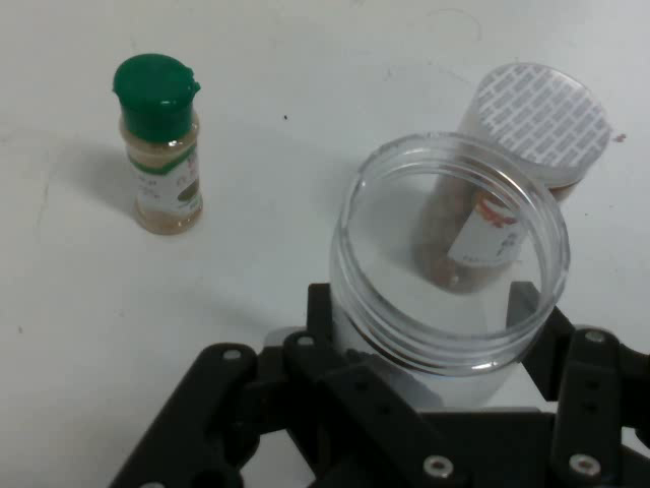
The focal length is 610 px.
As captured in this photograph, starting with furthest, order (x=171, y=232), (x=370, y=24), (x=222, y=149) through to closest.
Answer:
(x=370, y=24) → (x=222, y=149) → (x=171, y=232)

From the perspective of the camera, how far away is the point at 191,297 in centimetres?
33.9

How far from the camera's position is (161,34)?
1.455 feet

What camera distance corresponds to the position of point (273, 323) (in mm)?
338

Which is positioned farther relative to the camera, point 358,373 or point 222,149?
point 222,149

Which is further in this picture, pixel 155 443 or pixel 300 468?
pixel 300 468

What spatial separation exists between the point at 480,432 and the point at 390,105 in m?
0.350

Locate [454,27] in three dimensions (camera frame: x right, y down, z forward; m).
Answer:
(0.102, -0.171, 0.490)

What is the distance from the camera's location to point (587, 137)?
27.9 centimetres

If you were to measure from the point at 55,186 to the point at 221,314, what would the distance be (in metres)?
0.128

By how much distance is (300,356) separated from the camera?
0.452 ft

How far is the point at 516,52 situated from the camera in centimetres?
48.5

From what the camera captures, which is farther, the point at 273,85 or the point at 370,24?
the point at 370,24

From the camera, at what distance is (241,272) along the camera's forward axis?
35.2 cm

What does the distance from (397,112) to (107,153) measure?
0.644ft

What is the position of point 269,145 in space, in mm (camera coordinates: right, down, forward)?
(-37, -64, 403)

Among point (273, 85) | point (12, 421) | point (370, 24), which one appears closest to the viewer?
point (12, 421)

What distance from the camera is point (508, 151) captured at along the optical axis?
0.268 metres

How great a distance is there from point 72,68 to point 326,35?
18.2 centimetres

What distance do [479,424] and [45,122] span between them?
0.358 metres

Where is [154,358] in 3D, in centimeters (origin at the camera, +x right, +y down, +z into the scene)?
(-8.9, 6.0, 31.9)

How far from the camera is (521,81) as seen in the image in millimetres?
291

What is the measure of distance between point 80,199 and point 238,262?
10.0 cm
